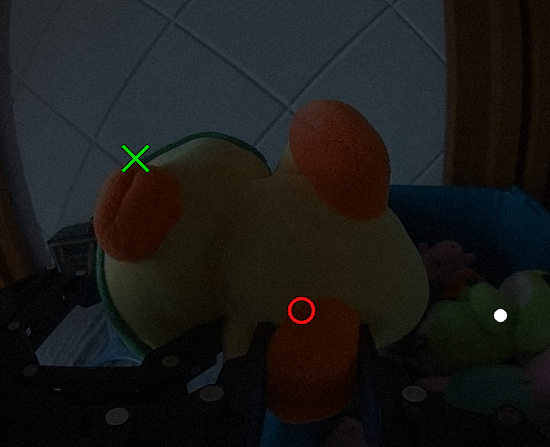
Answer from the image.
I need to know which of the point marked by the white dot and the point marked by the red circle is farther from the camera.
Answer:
the point marked by the white dot
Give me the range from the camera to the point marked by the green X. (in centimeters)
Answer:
84.2 cm
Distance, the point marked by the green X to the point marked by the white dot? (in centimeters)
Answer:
90.6 cm
